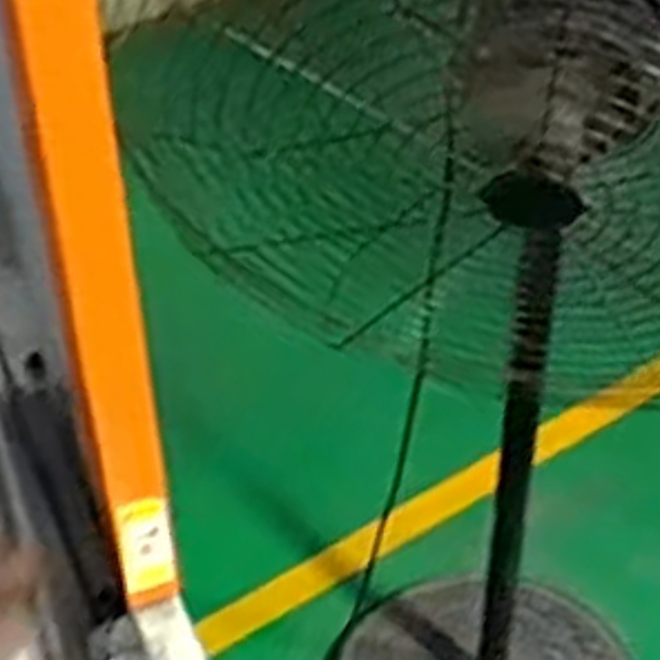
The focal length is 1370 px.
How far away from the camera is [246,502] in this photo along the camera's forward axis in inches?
82.09

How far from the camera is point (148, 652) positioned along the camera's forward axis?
887mm

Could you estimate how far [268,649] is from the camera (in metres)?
1.84

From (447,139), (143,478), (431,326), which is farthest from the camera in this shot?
(431,326)

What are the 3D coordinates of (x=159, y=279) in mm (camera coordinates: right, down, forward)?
(-222, -65, 1831)

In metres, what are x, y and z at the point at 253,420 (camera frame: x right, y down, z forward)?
(-0.110, 0.131, 2.002)

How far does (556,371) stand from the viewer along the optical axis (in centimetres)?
125.8

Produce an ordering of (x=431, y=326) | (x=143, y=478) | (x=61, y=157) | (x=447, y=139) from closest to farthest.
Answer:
(x=61, y=157)
(x=143, y=478)
(x=447, y=139)
(x=431, y=326)

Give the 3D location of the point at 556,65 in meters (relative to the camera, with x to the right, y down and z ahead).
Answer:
(0.146, -0.170, 0.883)

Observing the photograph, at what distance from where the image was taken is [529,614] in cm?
185.1

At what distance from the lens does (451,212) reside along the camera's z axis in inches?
39.53

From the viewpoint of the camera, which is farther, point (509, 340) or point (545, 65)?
point (509, 340)

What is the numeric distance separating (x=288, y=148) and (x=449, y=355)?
1.111ft

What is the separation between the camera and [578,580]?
1.87 metres

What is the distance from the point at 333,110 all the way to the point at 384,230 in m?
0.13

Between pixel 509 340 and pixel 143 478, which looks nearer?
pixel 143 478

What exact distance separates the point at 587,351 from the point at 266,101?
0.40 meters

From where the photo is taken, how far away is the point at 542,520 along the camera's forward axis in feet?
6.20

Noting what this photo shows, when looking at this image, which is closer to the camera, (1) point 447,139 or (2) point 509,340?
(1) point 447,139

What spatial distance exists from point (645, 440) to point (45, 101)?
4.605ft

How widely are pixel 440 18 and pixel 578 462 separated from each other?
3.620 feet

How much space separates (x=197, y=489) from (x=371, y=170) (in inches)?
45.09

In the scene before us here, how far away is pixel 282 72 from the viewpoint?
0.93m
